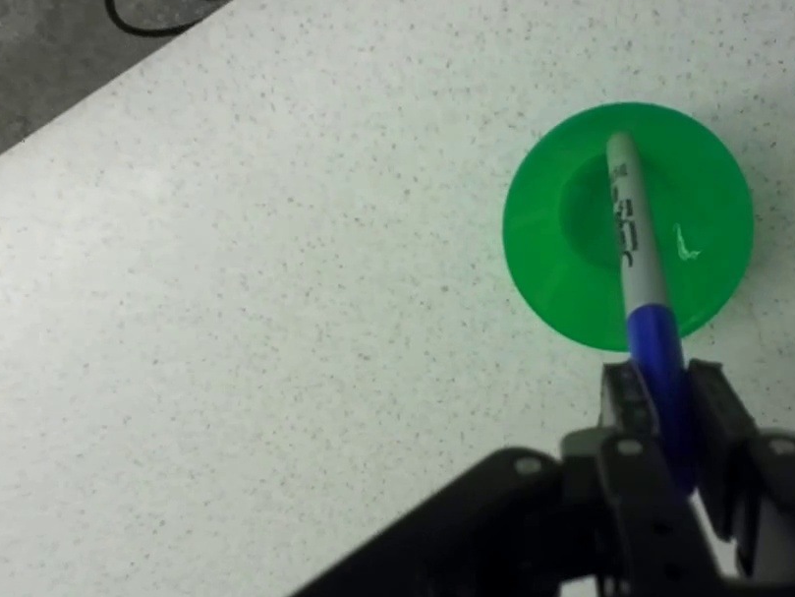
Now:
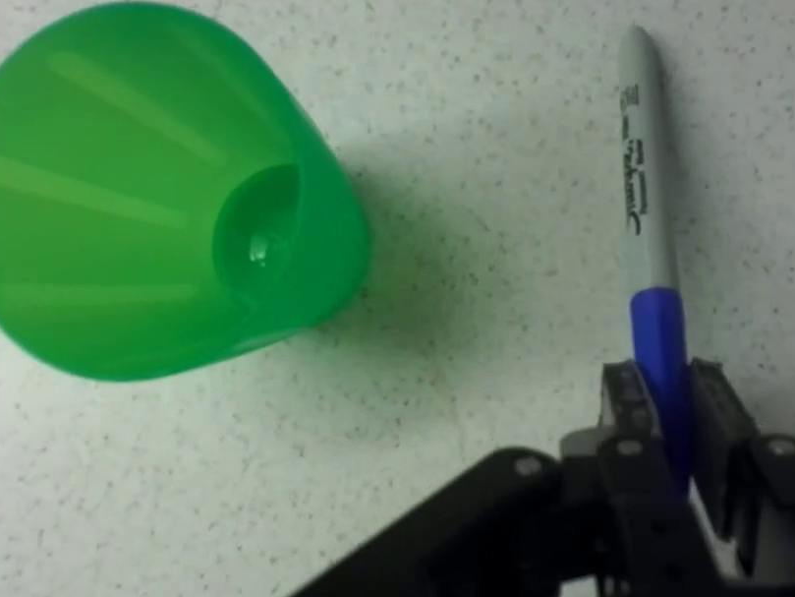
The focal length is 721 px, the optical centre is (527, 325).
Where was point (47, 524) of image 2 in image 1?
[465, 426]
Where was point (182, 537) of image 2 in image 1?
[565, 421]
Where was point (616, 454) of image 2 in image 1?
on the gripper
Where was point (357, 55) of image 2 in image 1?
[650, 54]
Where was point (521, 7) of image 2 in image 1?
out of view
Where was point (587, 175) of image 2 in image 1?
out of view
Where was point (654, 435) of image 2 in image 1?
on the gripper
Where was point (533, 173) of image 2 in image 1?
out of view
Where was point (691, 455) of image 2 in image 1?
on the gripper
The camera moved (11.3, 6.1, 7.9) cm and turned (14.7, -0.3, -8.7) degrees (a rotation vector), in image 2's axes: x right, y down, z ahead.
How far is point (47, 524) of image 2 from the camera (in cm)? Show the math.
In image 1: (465, 426)
Lens distortion: small
With the camera's turn undone = (465, 426) rotated by (-14.7, 0.3, 8.7) degrees = (434, 614)
Disparity in x = 434 - 47 = 387 px
Pixels from centre = 434 - 527 = -93 px
Depth = (focal length * move right - pixels from centre * move ahead) / disparity = (721 * 11.3 - (-93) * 7.9) / 387 = (8147.3 - (-734.7)) / 387 = 8882 / 387 = 23.0 cm
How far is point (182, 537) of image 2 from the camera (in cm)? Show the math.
In image 1: (565, 421)
Lens distortion: small
With the camera's turn undone = (565, 421) rotated by (-14.7, 0.3, 8.7) degrees = (541, 625)
Disparity in x = 541 - 182 = 359 px
Pixels from centre = 541 - 527 = 14 px
Depth = (focal length * move right - pixels from centre * move ahead) / disparity = (721 * 11.3 - 14 * 7.9) / 359 = (8147.3 - 110.6) / 359 = 8036.7 / 359 = 22.4 cm
